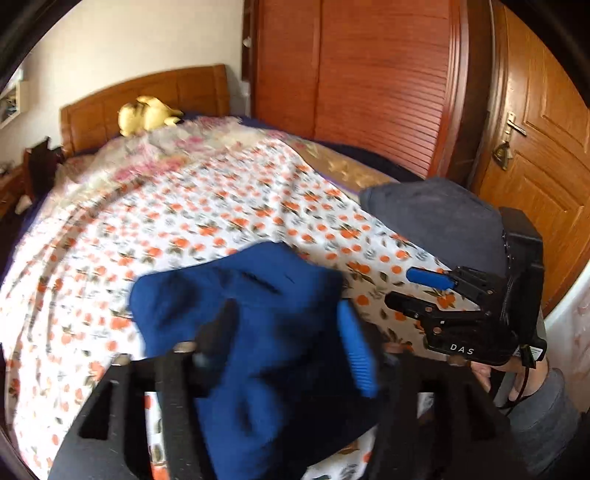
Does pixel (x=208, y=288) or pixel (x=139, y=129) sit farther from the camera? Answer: Pixel (x=139, y=129)
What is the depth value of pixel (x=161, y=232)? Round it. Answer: About 46 cm
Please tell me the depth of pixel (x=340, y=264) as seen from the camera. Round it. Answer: About 39 cm
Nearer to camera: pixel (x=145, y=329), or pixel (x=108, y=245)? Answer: Pixel (x=145, y=329)
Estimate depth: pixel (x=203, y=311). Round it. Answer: About 26 cm
